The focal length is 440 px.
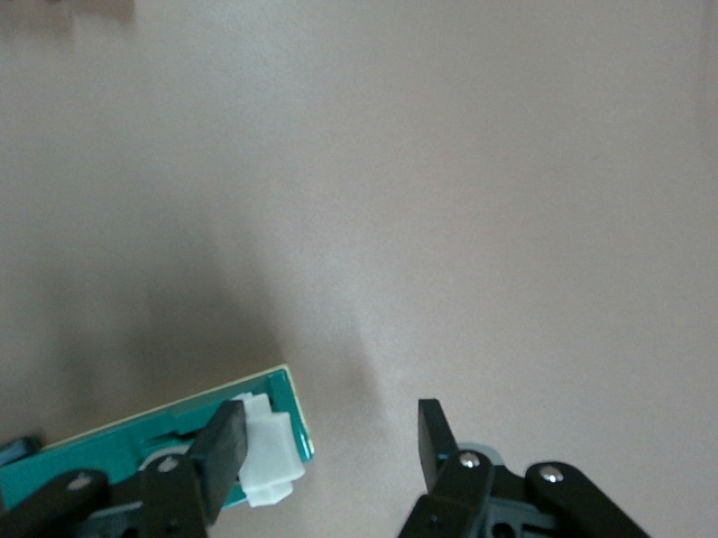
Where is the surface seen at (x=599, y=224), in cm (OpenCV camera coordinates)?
(14.8, -2.9, 26.8)

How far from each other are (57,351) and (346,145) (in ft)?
0.586

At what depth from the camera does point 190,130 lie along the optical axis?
0.228 meters

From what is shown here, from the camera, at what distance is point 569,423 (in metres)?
0.250

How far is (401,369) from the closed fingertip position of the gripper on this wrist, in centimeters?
7.9

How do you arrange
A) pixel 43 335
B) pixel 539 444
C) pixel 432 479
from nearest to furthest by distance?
pixel 432 479, pixel 43 335, pixel 539 444

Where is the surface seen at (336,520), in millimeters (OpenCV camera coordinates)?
(-13, 128, 220)

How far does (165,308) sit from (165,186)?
63 mm

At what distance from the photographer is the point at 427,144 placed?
0.253 meters

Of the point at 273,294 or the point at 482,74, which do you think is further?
the point at 482,74

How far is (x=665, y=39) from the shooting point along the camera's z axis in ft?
0.963

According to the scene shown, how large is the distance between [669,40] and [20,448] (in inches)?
17.20

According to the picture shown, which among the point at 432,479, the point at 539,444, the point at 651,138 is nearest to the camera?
the point at 432,479

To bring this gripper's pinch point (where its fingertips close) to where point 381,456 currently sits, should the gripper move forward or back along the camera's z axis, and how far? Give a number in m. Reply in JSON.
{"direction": "forward", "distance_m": 0.065}

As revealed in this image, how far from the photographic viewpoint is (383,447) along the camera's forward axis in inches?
9.01

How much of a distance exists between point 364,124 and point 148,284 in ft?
0.471

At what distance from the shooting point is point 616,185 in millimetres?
274

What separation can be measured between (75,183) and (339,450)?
7.48 inches

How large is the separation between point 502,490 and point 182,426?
12.3cm

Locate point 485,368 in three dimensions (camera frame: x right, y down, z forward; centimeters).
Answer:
(7.0, 5.5, 24.4)

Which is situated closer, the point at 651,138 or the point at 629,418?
the point at 629,418

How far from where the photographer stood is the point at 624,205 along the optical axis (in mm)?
273

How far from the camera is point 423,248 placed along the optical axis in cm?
24.5

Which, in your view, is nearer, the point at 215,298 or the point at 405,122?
the point at 215,298

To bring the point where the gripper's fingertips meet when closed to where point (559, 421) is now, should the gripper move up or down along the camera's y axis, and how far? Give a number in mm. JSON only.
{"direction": "down", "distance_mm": 28}

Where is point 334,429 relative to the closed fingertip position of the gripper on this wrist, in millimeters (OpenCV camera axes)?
(-3, 23, 62)

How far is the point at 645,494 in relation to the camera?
0.254 m
